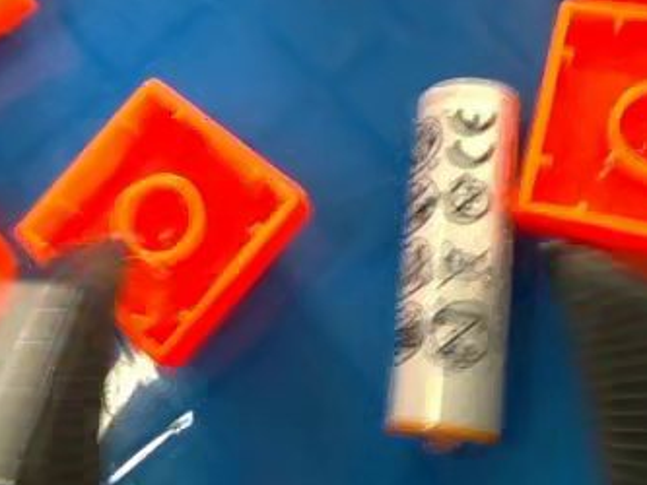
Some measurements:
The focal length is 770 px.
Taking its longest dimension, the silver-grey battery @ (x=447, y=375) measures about 5.2 cm.
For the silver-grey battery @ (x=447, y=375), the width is 1.5 cm.
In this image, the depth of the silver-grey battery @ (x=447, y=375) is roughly 10.2 cm.
